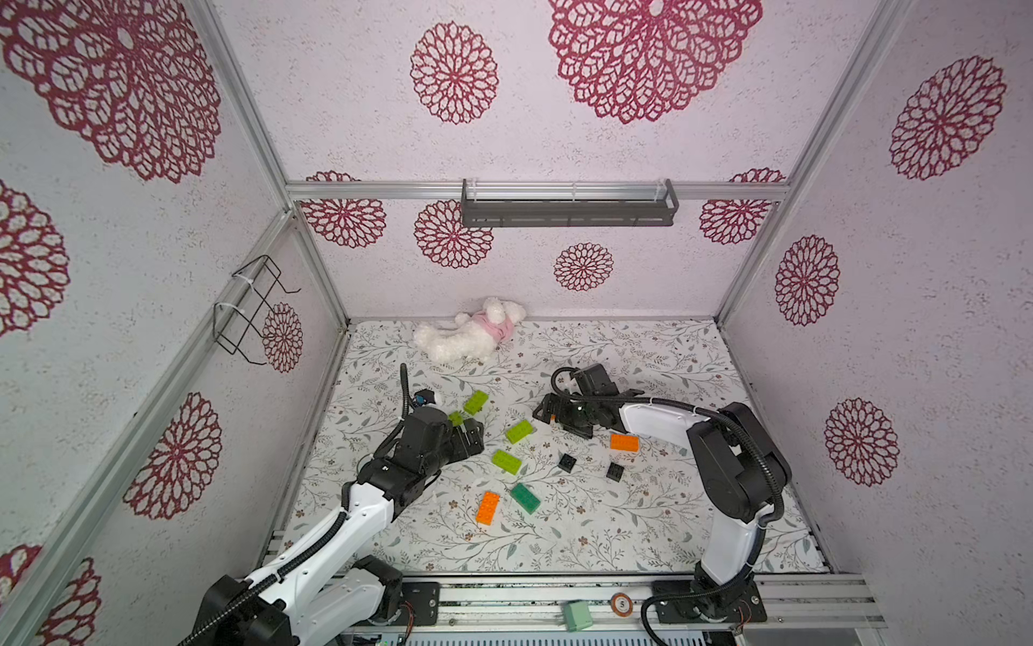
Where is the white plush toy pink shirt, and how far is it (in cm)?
(476, 337), 107.1 cm
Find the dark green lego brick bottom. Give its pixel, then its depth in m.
(519, 492), 0.879 m
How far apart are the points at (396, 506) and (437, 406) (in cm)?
23.0
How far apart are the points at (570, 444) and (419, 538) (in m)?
0.396
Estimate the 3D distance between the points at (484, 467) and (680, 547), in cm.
44.8
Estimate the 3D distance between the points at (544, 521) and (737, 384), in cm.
65.1
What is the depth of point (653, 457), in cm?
95.4
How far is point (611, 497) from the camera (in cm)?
89.0
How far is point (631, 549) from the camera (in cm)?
82.3
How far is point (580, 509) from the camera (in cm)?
87.4
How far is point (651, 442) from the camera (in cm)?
97.7
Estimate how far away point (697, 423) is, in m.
0.551
